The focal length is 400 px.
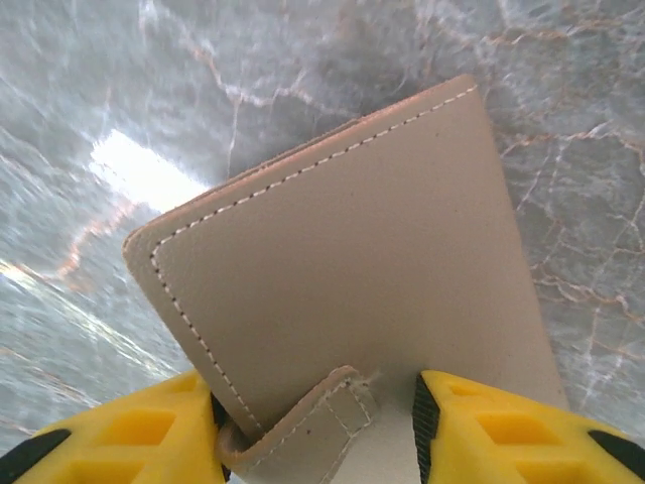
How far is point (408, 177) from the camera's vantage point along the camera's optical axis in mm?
78

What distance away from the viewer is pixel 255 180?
67mm

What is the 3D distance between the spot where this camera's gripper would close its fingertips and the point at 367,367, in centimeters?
1.7

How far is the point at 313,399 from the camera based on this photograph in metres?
0.075

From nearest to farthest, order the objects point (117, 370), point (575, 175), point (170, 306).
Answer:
point (170, 306) < point (575, 175) < point (117, 370)

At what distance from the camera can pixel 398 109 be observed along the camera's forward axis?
7.6 cm

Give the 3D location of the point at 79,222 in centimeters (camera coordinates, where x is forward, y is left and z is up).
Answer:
(10.7, 6.8, 0.4)

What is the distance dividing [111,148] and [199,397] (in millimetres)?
66

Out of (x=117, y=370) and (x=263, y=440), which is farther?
(x=117, y=370)

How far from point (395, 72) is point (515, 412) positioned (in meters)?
0.072

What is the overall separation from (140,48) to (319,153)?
0.054 m

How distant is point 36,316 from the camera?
11.9cm

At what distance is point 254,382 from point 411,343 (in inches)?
1.35

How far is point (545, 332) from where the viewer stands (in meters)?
0.102

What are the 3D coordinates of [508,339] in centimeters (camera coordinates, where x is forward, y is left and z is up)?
(9.6, -4.5, -2.5)

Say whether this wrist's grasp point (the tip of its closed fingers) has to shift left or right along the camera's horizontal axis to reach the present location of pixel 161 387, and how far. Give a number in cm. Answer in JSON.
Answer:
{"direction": "left", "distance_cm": 3.3}

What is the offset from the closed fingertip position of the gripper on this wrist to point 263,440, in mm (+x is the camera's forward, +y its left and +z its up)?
(-23, 12, -1)

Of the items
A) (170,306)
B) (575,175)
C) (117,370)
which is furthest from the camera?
(117,370)

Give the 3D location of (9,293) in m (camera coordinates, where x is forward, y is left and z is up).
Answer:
(0.118, 0.095, -0.017)

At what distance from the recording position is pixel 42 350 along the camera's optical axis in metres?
0.124

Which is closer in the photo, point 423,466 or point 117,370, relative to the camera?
point 423,466

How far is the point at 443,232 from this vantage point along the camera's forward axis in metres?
0.084

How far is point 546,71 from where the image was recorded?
8.4 centimetres

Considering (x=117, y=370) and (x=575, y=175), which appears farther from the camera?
(x=117, y=370)

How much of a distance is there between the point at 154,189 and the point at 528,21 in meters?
0.095

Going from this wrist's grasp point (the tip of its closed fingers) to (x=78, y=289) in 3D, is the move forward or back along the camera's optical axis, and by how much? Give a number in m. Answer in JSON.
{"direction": "forward", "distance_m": 0.021}

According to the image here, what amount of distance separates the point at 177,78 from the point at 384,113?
0.166ft
